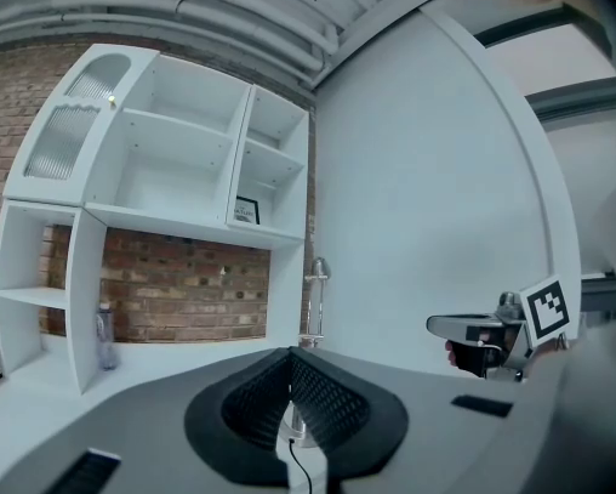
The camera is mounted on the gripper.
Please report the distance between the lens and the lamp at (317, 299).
103.4 centimetres
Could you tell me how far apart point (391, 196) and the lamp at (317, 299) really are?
66.3 centimetres
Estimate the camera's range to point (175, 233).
55.0 centimetres
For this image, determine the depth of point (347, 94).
102.8 centimetres
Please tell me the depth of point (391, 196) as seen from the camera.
77.6 centimetres
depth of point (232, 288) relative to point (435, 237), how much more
16.4 centimetres
